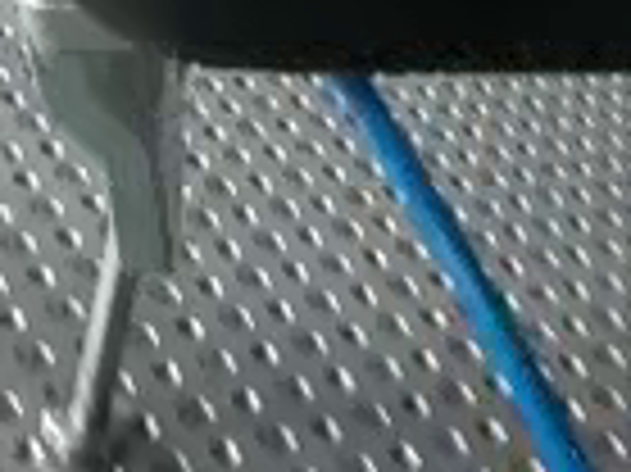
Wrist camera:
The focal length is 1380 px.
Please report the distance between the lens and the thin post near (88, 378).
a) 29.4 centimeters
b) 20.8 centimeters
a
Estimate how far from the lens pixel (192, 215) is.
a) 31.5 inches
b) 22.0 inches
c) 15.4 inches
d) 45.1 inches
c
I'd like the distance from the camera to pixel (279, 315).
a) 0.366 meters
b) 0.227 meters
a
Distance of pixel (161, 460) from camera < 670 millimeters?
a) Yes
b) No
a
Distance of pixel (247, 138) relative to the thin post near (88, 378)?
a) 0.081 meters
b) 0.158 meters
b
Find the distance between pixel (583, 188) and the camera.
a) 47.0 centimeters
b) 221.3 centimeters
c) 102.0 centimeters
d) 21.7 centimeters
a
